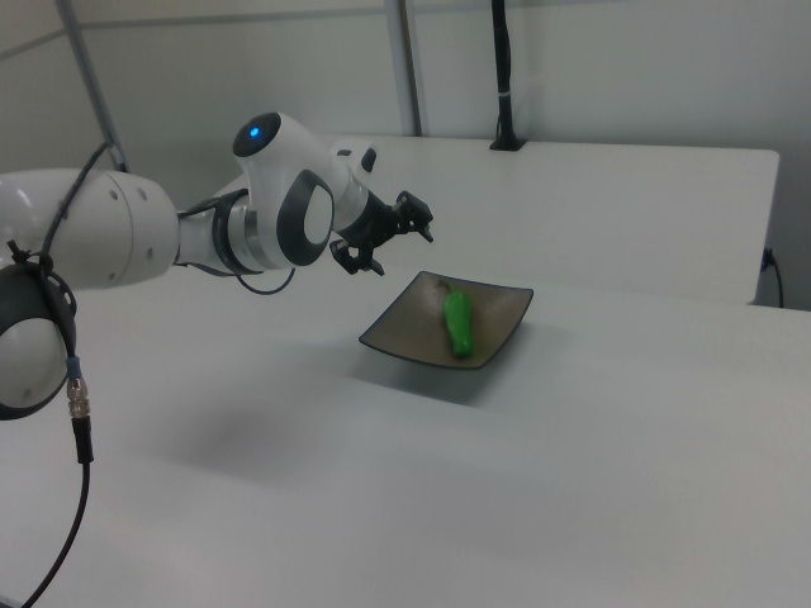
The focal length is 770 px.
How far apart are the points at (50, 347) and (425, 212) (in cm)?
62.0
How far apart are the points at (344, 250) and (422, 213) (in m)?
0.125
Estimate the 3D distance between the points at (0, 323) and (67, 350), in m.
0.057
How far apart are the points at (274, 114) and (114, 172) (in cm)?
25.2
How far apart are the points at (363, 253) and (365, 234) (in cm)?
7.6
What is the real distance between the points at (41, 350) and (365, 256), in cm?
60.0
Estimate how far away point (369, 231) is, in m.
1.042
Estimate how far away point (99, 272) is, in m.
0.668
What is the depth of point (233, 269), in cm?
94.0
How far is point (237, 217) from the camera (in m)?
0.900
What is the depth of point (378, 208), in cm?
104.3
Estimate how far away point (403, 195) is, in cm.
107.1
